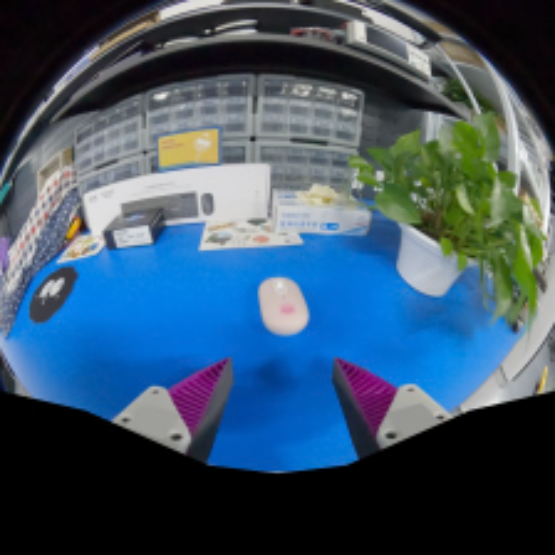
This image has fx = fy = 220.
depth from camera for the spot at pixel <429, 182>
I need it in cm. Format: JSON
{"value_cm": 31.3}
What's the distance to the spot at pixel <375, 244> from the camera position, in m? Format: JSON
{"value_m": 0.472}
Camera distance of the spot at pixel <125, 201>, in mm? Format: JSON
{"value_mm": 429}
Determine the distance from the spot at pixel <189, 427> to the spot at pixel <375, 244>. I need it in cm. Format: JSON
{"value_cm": 50.3}
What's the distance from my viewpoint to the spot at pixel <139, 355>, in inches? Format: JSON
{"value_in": 8.5}
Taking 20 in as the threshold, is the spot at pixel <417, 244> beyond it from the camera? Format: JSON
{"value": false}
